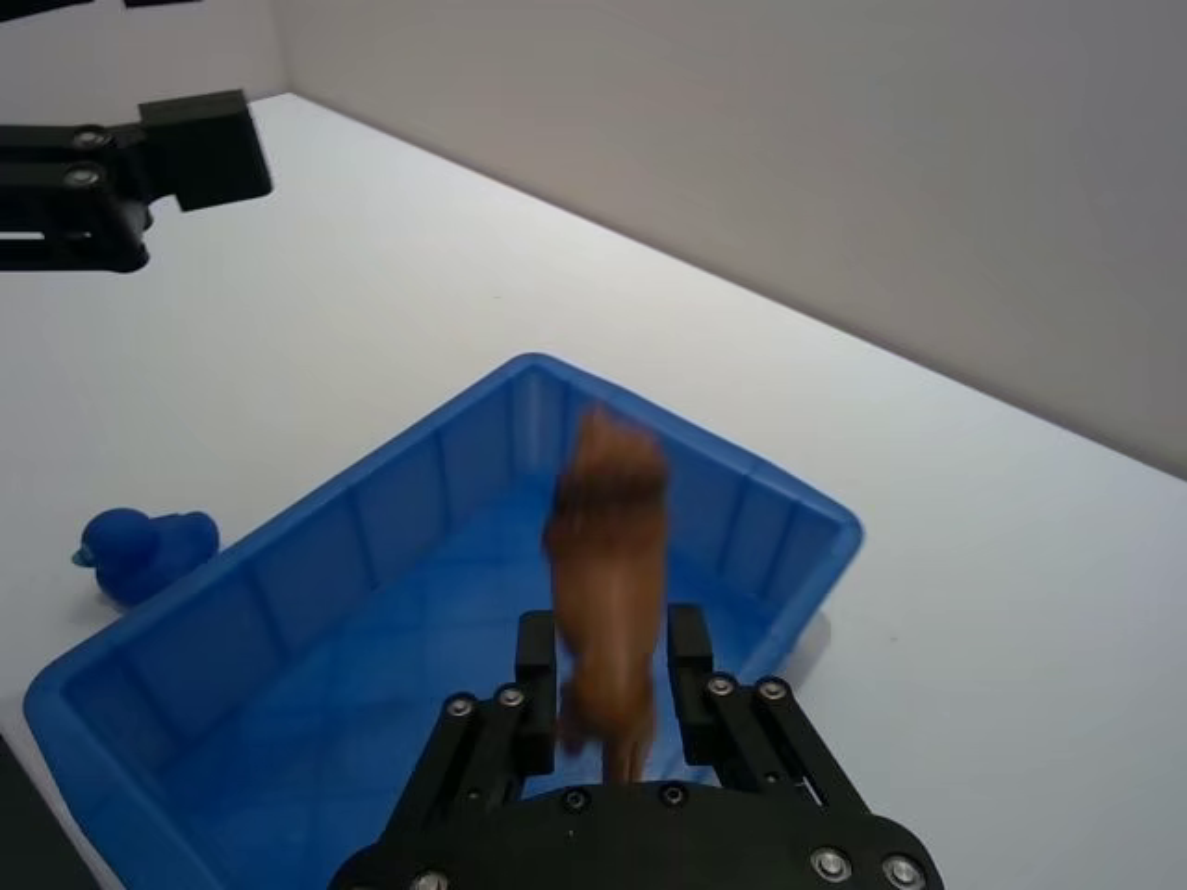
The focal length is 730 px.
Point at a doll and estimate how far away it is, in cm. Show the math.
Pixel: (611, 559)
Endpoints: (553, 595), (664, 595)
Size in the image = 664 - 553 = 111 px
True size: about 2.5 cm
Depth = focal length * true size / size in the image = 730 * 2.5 / 111 = 16.4 cm
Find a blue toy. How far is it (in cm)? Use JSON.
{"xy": [140, 549], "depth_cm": 31.1}
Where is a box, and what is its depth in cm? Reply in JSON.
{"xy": [816, 521], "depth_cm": 29.5}
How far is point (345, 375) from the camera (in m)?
0.46
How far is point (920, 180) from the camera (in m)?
0.44
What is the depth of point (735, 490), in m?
0.31
